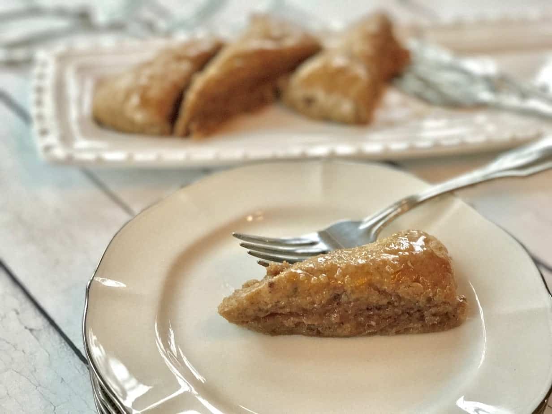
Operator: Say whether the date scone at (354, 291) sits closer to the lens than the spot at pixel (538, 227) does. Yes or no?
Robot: Yes.
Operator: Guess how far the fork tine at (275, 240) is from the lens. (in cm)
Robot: 42.0 centimeters.
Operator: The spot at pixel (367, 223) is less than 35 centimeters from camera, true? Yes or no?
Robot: No.
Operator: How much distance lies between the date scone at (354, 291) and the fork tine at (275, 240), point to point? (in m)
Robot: 0.059 meters.
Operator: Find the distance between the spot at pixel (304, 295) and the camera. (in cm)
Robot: 37.8 centimeters.
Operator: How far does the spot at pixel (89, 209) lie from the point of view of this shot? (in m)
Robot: 0.488 meters.
